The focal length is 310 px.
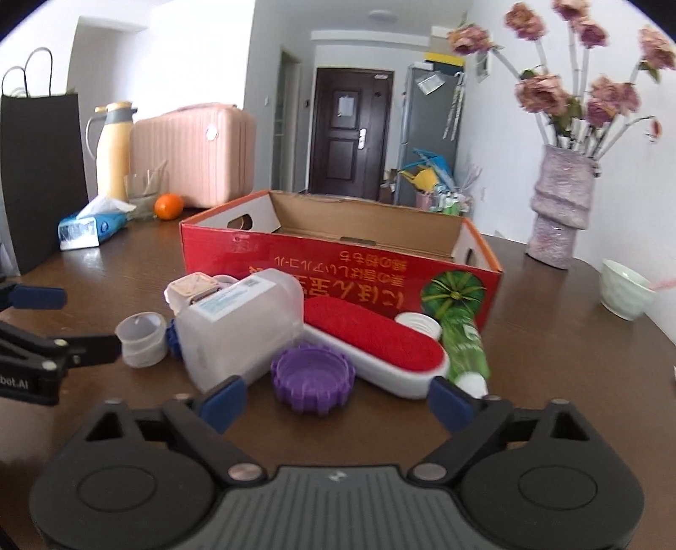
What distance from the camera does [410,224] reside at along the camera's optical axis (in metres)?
0.464

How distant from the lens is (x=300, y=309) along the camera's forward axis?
8.91 inches

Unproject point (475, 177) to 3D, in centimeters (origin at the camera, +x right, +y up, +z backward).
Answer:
(94.6, 88.6, -191.1)

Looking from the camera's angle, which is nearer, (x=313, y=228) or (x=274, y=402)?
(x=274, y=402)

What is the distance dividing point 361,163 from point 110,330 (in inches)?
187.62

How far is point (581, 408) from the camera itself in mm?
199

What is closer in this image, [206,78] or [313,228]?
[313,228]

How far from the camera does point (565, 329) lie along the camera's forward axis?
0.312 meters

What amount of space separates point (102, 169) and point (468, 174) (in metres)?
2.321

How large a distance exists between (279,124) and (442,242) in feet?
12.164

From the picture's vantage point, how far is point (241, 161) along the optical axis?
2.033 ft

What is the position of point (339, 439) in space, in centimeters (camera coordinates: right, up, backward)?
(0.0, -8.0, -17.7)

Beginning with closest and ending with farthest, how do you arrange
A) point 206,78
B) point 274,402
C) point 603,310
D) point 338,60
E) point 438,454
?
point 438,454 < point 274,402 < point 603,310 < point 206,78 < point 338,60

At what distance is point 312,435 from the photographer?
0.584 ft

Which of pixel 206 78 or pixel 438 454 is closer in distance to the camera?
pixel 438 454

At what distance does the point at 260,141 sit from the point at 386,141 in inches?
84.27

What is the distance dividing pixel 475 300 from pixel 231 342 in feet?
0.680

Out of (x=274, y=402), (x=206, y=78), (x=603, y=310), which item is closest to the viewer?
(x=274, y=402)

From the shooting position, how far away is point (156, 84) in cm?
224.0

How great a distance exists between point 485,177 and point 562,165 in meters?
1.463

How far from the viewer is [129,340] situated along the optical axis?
7.80 inches

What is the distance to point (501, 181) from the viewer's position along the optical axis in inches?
56.07

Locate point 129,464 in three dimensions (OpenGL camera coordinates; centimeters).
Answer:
(-4.4, -3.3, -4.9)
